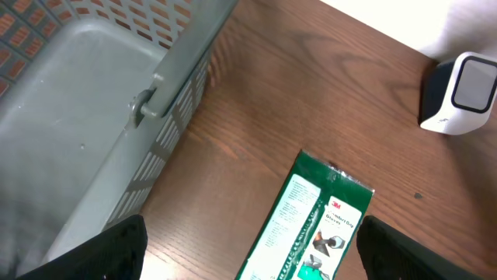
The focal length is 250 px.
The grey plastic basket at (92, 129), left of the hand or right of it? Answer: left
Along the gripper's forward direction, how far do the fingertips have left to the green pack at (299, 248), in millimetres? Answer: around 201 millimetres
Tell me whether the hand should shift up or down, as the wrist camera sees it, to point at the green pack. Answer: down
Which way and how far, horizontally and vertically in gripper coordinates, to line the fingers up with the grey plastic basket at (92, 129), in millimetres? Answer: left by 228 millimetres and down by 73 millimetres
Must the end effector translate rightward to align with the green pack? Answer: yep
